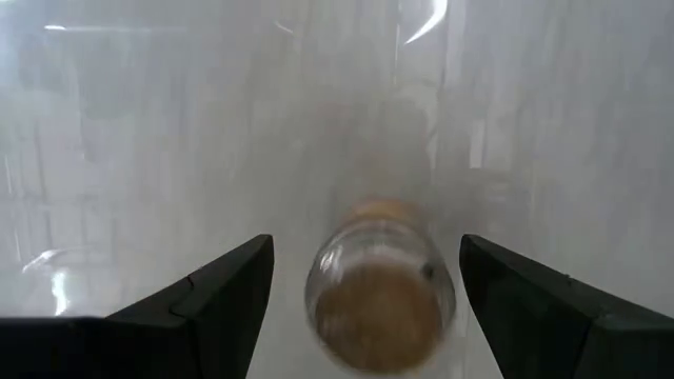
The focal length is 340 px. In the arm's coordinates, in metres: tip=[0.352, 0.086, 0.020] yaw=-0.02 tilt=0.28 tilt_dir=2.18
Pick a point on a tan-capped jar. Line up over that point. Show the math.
Tan-capped jar: at (380, 295)
Going straight down, the gripper lands at: (371, 251)
Error right in the picture ≈ 0.005 m
Error up in the picture ≈ -0.003 m
Picture right, in the arm's axes = (cos(yaw), sin(yaw)) = (cos(-0.02), sin(-0.02)) = (1.000, -0.020)
Picture up, in the arm's axes = (-sin(yaw), cos(yaw)) = (0.020, 1.000)
Move = error right × picture right + error up × picture up = 0.005 × (1.000, -0.020) + (-0.003) × (0.020, 1.000) = (0.005, -0.003) m
Goal = tip + move = (0.352, 0.086) + (0.005, -0.003) = (0.357, 0.083) m
Length of the move = √(0.005² + (-0.003)²) = 0.006 m
Lined up already (within 0.02 m)? 0.006 < 0.02, so yes
